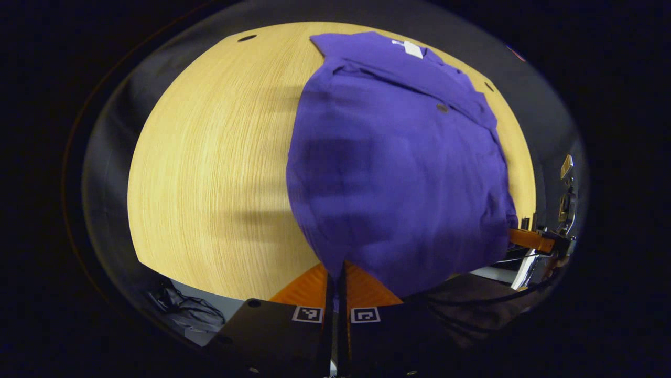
From the spot at (213, 151), how far is the purple garment at pixel (398, 168)? In cm, please. Digits only.
21.3

Judging from the image, how far is the wooden table at pixel (209, 168) from the spot at (463, 159)? In cm, please. Digits only.
31.0

Is the wooden table at pixel (209, 168) out past 30cm from the camera?
no

Out of the spot at (355, 297) and the spot at (463, 159), which is closer in?
spot at (355, 297)

Guess how far the spot at (425, 206) is from the lens. In cm, please. Digits only.
15.1

Tell me how far into the scene the purple garment at pixel (398, 168) sits, measured from the camera. In cm, please. Digits only.
14.9

What is the Euclidean distance between the spot at (444, 227) and the spot at (425, 206)? In cm, please. Digits only.
3.9

